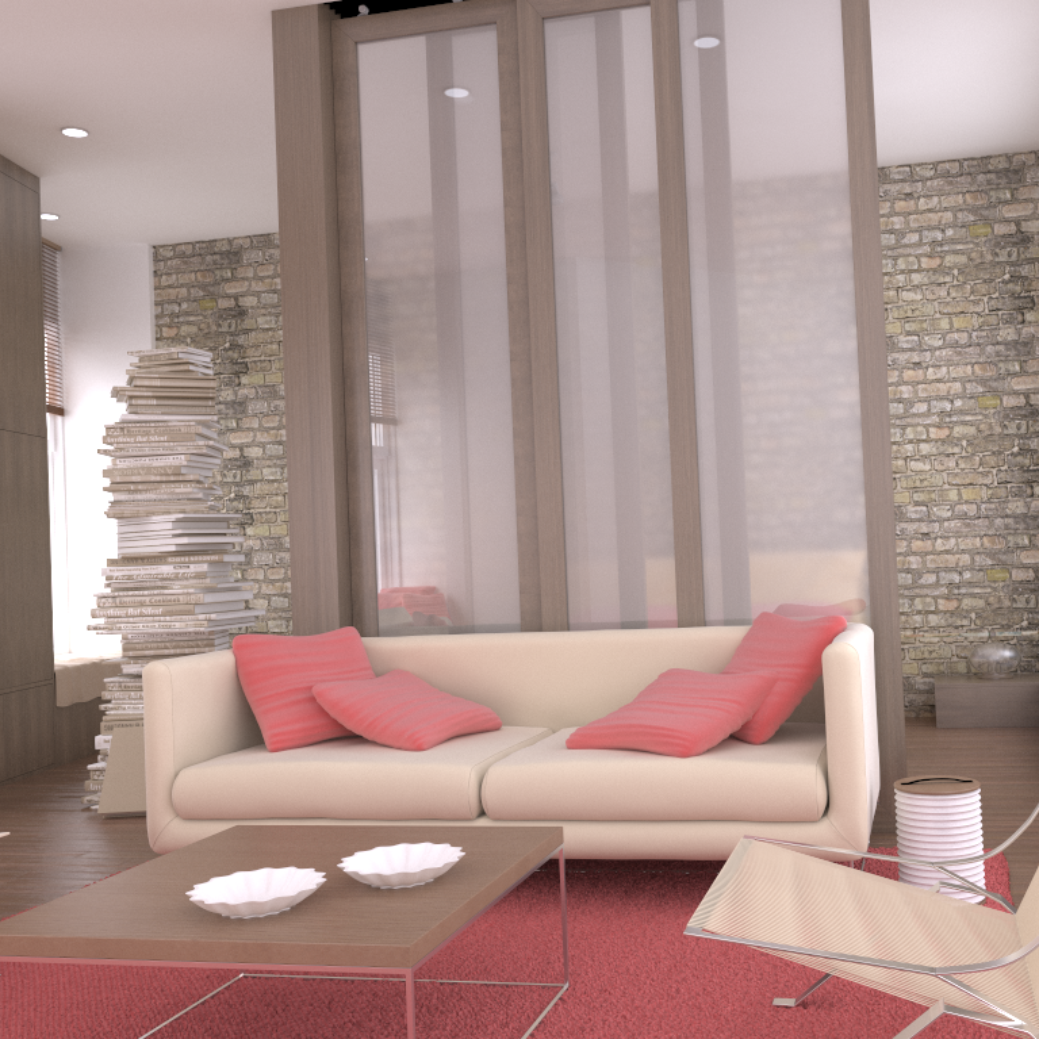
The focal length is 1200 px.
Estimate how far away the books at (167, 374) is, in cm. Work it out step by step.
Edges: (134, 373), (211, 373)
Real size ≈ 36.2 cm
Size in pixels = 211 − 134 = 77 px
Depth = focal length × real size / size in pixels = 1200 × 36.2 / 77 = 564.2 cm
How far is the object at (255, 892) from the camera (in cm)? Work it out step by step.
Edges: (186, 894), (325, 876)
Real size ≈ 26.4 cm
Size in pixels = √((325 − 186)² + (894 − 876)²) = 140 px
Depth = focal length × real size / size in pixels = 1200 × 26.4 / 140 = 226.3 cm
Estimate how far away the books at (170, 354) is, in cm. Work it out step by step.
Edges: (128, 351), (213, 355)
Real size ≈ 39.5 cm
Size in pixels = √((213 − 128)² + (355 − 351)²) = 85 px
Depth = focal length × real size / size in pixels = 1200 × 39.5 / 85 = 557.6 cm
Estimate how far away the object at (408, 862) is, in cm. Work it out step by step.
Edges: (337, 866), (464, 854)
Real size ≈ 25.5 cm
Size in pixels = √((464 − 337)² + (866 − 854)²) = 128 px
Depth = focal length × real size / size in pixels = 1200 × 25.5 / 128 = 239.1 cm
